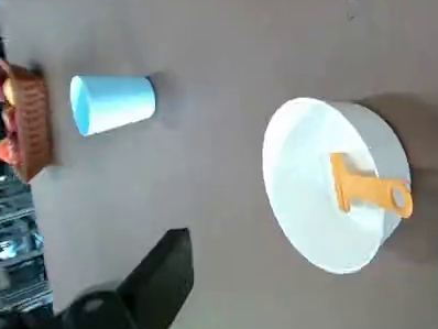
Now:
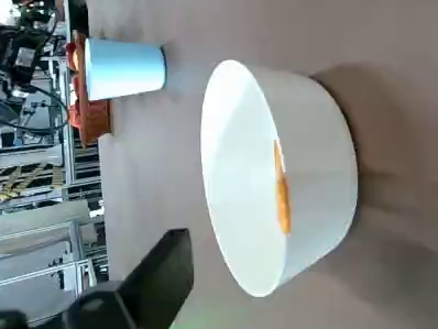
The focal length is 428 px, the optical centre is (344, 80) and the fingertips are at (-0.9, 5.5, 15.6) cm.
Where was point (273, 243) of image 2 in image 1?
[346, 225]
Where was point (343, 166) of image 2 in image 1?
[403, 166]
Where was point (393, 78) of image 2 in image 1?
[434, 102]
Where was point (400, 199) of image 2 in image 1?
out of view
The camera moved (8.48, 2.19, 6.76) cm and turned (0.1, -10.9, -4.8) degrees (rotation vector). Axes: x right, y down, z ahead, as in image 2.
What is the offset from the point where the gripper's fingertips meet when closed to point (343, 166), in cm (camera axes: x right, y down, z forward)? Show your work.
In image 1: (403, 166)
Lens distortion: small
Without the rotation = (403, 166) rotated by (-0.1, 10.9, 4.8) degrees = (481, 179)
Disparity in x = 481 - 343 = 138 px
Pixels from centre = 481 - 344 = 137 px
Depth = (focal length * move right - pixels from centre * move ahead) / disparity = (428 * 8.48 - 137 * 6.76) / 138 = (3629.44 - 926.12) / 138 = 2703.32 / 138 = 19.6 cm
Right of the camera = (x - centre x) * depth / focal length = (343 - 344) * 19.6 / 428 = 0.0 cm
Down from the camera = (y - centre y) * depth / focal length = (166 - 80) * 19.6 / 428 = 3.9 cm
From the fingertips = (right, down, depth) - fingertips = (0.0, 3.9, 19.6) - (-0.9, 5.5, 15.6) = (0.9, -1.6, 4.0) cm
Between the fingers? no
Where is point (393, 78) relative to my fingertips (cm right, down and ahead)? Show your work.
In image 1: (434, 102)
Lens distortion: small
Without the rotation = (434, 102) rotated by (-0.1, 10.9, 4.8) degrees = (521, 116)
Disparity in x = 521 - 393 = 128 px
Pixels from centre = 521 - 344 = 177 px
Depth = (focal length * move right - pixels from centre * move ahead) / disparity = (428 * 8.48 - 177 * 6.76) / 128 = (3629.44 - 1196.52) / 128 = 2432.92 / 128 = 19.0 cm
Right of the camera = (x - centre x) * depth / focal length = (393 - 344) * 19.0 / 428 = 2.2 cm
Down from the camera = (y - centre y) * depth / focal length = (78 - 80) * 19.0 / 428 = -0.1 cm
From the fingertips = (right, down, depth) - fingertips = (2.2, -0.1, 19.0) - (-0.9, 5.5, 15.6) = (3.1, -5.6, 3.4) cm
Between the fingers? no
